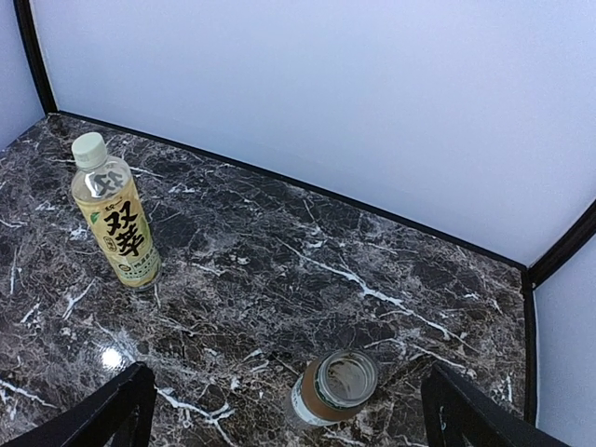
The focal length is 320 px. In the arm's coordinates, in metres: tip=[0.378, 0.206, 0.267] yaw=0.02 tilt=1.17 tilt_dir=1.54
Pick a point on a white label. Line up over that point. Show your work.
White label: at (303, 412)
Spot straight below the gripper: (260, 434)
Error right in the picture: about 0.027 m
Error up in the picture: about 0.010 m
Picture right, in the arm's axes = (cos(yaw), sin(yaw)) = (cos(0.02), sin(0.02)) = (1.000, 0.020)
Picture up, in the arm's axes = (-sin(yaw), cos(yaw)) = (-0.020, 1.000)
Move = error right * picture right + error up * picture up = 0.027 * (1.000, 0.020) + 0.010 * (-0.020, 1.000) = (0.027, 0.011) m
New position = tip + move = (0.378, 0.206) + (0.027, 0.011) = (0.405, 0.217) m
Length of the move = sqrt(0.027^2 + 0.011^2) = 0.029 m
Already lined up (within 0.02 m)? 0.029 >= 0.02, so no
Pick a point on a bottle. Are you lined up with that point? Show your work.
Bottle: at (104, 188)
Spot straight below the gripper: (260, 434)
Error right in the picture: about -0.156 m
Error up in the picture: about 0.164 m
Picture right, in the arm's axes = (cos(yaw), sin(yaw)) = (cos(0.02), sin(0.02)) = (1.000, 0.020)
Picture up, in the arm's axes = (-sin(yaw), cos(yaw)) = (-0.020, 1.000)
Move = error right * picture right + error up * picture up = -0.156 * (1.000, 0.020) + 0.164 * (-0.020, 1.000) = (-0.159, 0.161) m
New position = tip + move = (0.378, 0.206) + (-0.159, 0.161) = (0.219, 0.367) m
Length of the move = sqrt((-0.159)^2 + 0.161^2) = 0.226 m
Lined up (within 0.02 m)? 0.226 >= 0.02, so no
